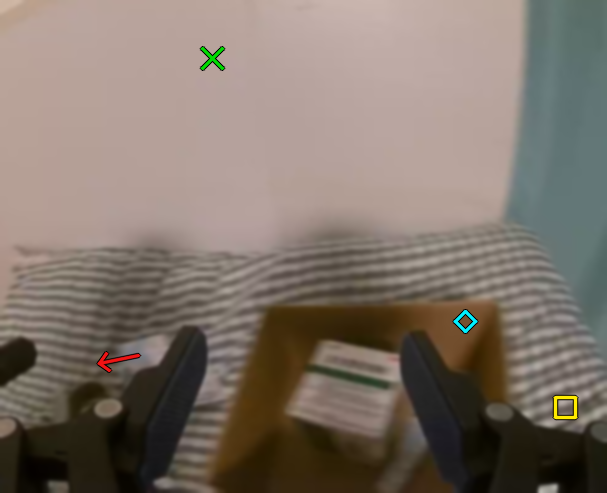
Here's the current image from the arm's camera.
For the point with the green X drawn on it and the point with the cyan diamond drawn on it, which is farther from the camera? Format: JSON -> {"estimate": "point with the green X drawn on it"}
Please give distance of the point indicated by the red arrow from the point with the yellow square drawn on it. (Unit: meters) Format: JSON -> {"estimate_m": 0.557}
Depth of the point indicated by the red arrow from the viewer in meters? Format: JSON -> {"estimate_m": 0.448}
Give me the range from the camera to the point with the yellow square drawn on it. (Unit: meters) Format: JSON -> {"estimate_m": 0.287}
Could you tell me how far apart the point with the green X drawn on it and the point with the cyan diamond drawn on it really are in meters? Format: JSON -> {"estimate_m": 0.386}
